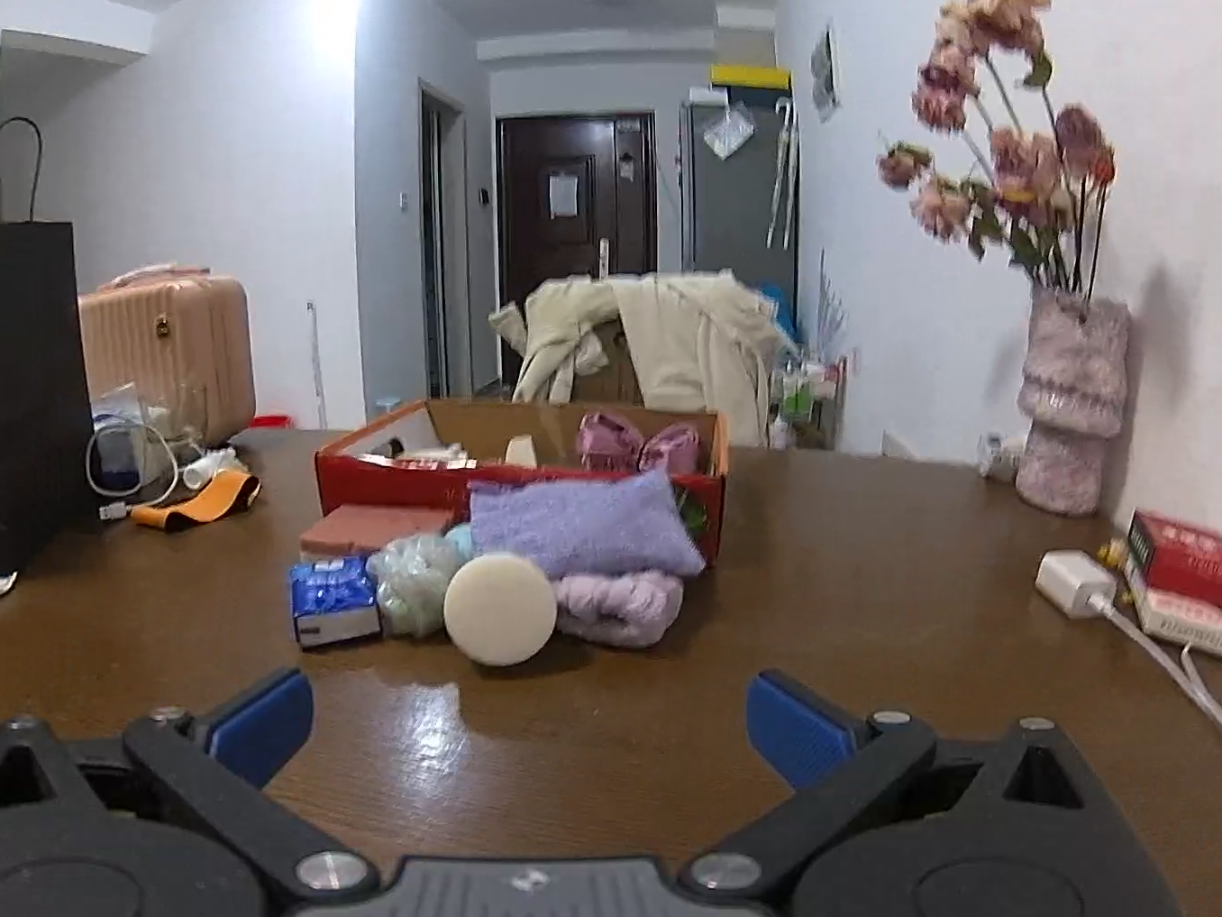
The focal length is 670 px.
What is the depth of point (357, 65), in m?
2.53
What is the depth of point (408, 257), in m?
3.42
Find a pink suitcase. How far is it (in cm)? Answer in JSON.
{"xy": [167, 327], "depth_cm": 72.1}
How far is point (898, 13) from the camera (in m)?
1.06
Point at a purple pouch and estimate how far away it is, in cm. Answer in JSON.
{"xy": [607, 441], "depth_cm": 65.4}
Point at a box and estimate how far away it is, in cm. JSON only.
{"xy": [482, 425], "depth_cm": 73.3}
